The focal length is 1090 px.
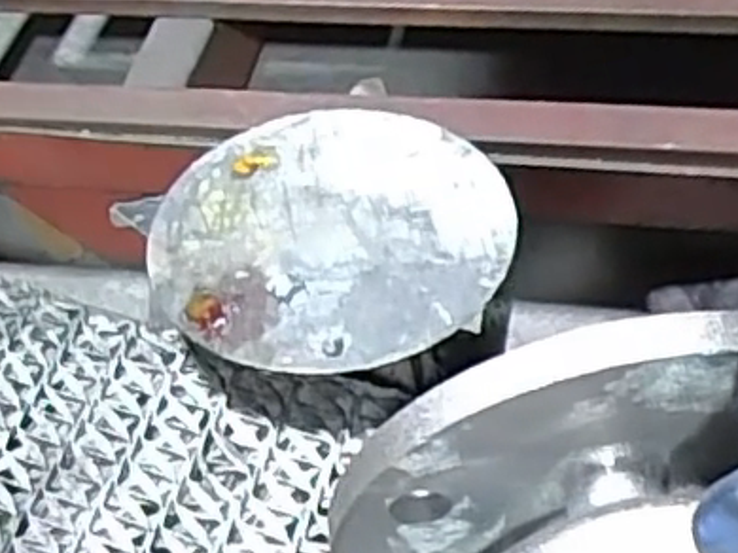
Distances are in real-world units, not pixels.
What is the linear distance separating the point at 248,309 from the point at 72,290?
38.6 centimetres

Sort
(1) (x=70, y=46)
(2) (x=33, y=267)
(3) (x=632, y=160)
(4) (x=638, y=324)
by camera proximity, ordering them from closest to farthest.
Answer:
(4) (x=638, y=324)
(3) (x=632, y=160)
(2) (x=33, y=267)
(1) (x=70, y=46)

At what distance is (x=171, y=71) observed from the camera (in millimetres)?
880

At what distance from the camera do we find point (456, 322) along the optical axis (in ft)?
1.514

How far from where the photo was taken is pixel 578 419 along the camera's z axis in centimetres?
28.0

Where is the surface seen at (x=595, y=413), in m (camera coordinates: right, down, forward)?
(0.057, 0.035, 0.279)

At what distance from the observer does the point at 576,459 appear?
0.957 feet

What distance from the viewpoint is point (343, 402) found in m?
0.484

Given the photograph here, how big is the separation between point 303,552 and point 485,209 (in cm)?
17.3

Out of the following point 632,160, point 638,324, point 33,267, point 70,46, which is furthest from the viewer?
point 70,46

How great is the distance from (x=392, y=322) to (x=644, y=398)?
0.197 m

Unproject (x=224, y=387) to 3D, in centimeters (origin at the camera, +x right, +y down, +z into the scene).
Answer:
(-6.6, 5.1, 49.9)

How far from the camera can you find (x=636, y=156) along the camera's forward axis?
703 millimetres

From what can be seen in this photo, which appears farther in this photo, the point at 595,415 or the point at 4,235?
the point at 4,235

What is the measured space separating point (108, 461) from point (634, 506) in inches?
10.80

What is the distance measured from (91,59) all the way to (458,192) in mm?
603

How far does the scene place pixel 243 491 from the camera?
0.465 m

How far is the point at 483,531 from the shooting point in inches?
12.45

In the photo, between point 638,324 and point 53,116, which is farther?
point 53,116

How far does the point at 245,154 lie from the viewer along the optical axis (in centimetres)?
54.0

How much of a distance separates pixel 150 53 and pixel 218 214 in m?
0.399

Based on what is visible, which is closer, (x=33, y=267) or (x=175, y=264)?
(x=175, y=264)

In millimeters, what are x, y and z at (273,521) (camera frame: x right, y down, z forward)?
(-40, 102, 455)
